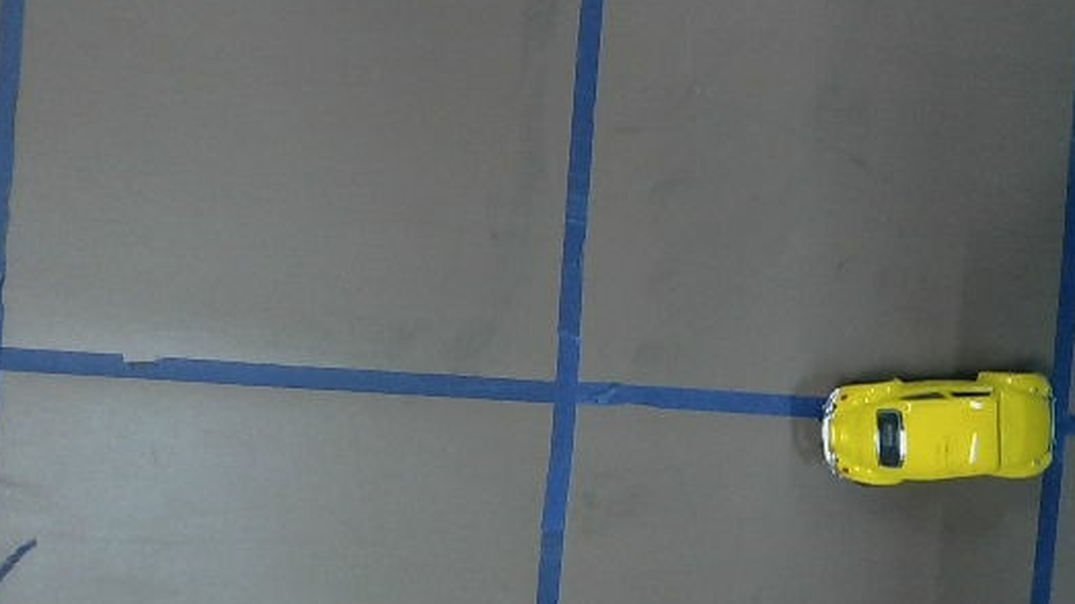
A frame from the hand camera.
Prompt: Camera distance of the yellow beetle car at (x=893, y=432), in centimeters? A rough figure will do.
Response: Approximately 42 centimeters.

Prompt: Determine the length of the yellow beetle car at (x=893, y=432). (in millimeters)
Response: My estimate is 105 millimeters.

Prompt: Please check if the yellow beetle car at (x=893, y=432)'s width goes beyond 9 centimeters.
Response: No.

